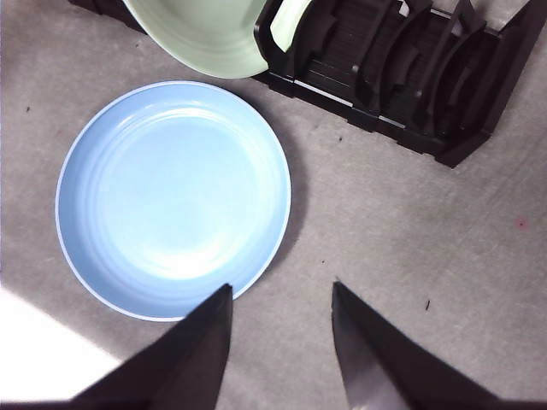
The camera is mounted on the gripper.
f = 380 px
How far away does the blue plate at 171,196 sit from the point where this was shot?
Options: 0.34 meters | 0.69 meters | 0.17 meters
0.34 meters
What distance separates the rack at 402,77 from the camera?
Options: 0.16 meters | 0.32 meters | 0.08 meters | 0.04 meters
0.32 meters
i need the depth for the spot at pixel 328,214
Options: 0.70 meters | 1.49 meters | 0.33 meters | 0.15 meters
0.33 meters
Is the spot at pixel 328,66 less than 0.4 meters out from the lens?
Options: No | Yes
Yes
